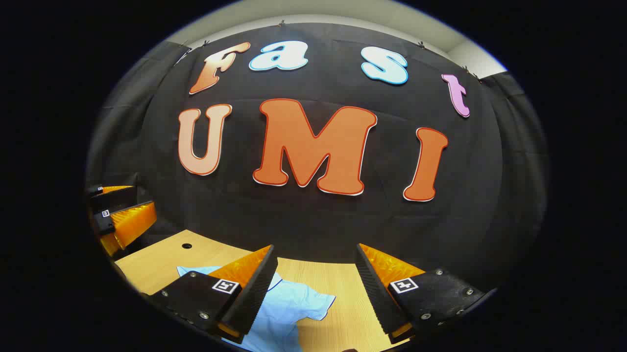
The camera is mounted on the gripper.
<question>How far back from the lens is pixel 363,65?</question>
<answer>0.388 m</answer>
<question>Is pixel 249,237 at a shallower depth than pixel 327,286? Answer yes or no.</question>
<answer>No</answer>
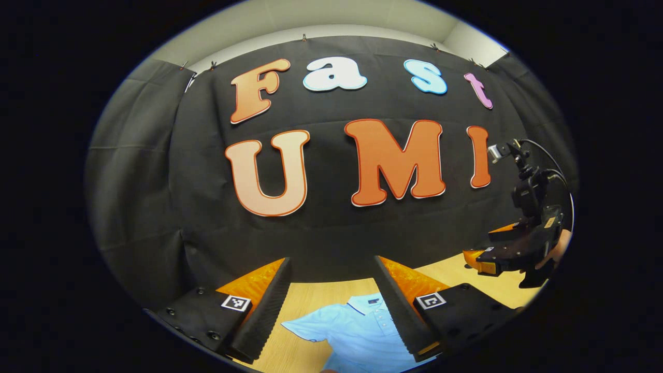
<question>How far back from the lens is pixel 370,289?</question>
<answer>0.532 m</answer>
